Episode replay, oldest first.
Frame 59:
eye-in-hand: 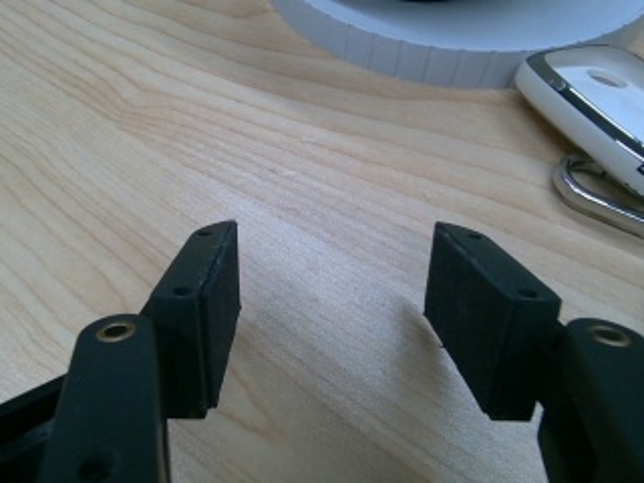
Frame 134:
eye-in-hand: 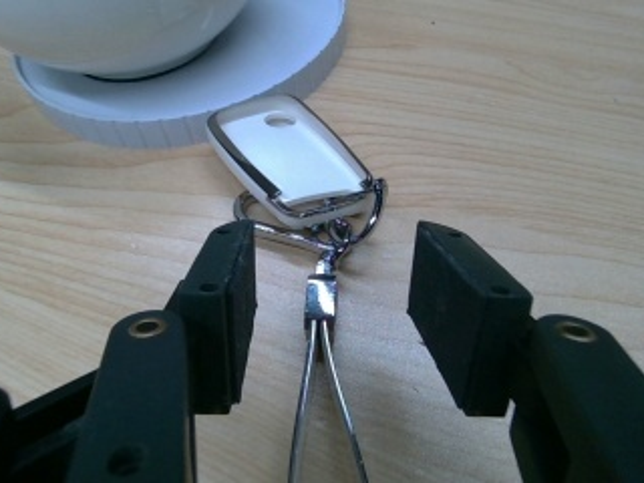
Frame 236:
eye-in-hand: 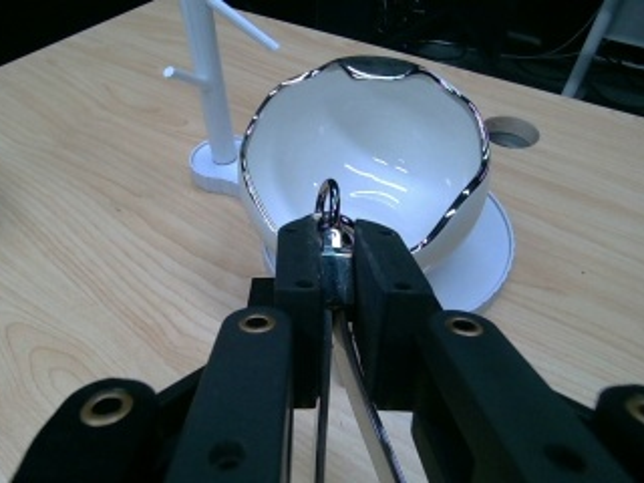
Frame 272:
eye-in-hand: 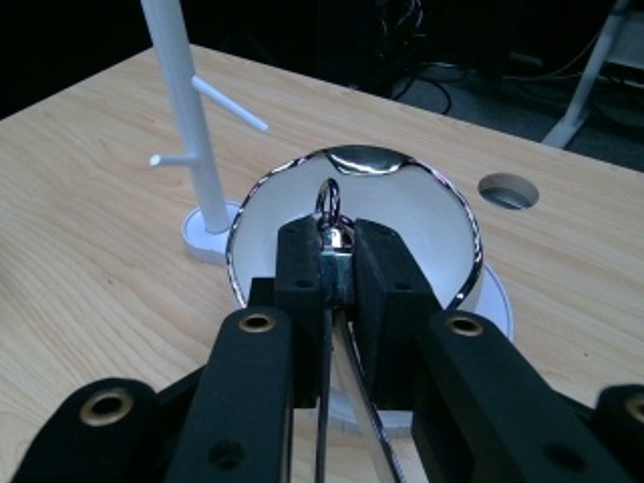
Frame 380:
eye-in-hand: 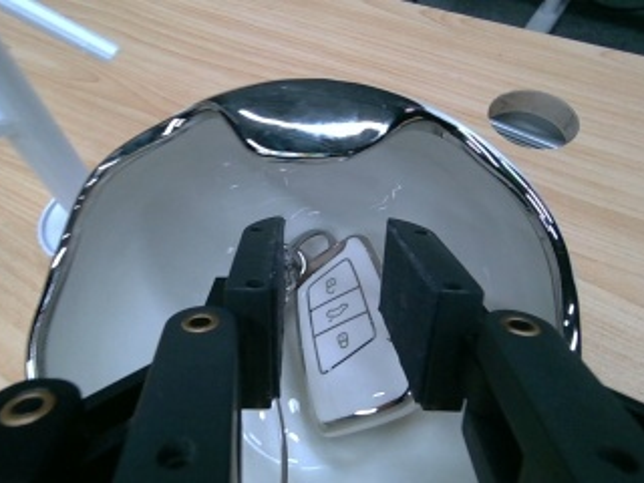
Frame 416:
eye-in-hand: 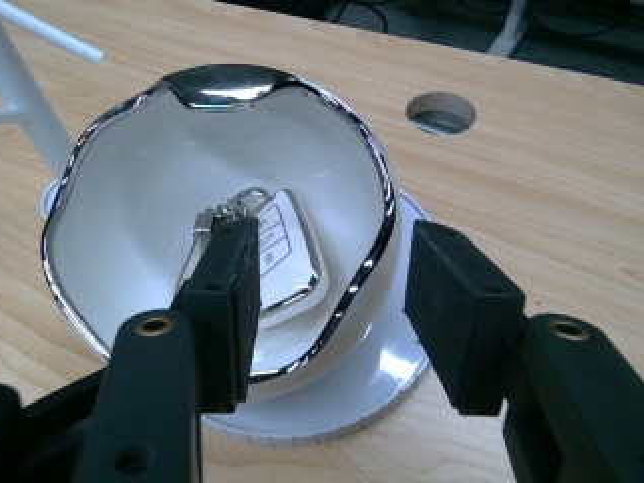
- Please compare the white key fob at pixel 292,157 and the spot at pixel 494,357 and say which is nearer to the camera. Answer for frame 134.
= spot at pixel 494,357
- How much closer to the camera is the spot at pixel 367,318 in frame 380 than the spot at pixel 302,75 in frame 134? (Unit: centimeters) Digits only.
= 4.3
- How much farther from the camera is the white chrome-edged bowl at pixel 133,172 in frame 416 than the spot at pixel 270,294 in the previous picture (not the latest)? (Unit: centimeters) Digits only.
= 12.1
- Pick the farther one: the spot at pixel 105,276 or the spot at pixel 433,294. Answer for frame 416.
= spot at pixel 105,276
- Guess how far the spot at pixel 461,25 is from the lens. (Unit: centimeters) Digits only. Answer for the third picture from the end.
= 171.3
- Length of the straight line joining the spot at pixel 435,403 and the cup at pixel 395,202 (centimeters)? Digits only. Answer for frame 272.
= 20.3
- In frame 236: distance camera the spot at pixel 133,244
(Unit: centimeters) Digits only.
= 31.2
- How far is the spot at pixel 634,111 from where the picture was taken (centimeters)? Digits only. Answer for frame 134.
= 18.9
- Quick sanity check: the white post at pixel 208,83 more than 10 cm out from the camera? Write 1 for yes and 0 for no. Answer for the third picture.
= 1
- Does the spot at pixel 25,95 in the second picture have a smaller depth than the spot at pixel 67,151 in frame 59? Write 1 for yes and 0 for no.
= 0
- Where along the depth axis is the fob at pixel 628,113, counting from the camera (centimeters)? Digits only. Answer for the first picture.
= 13.0
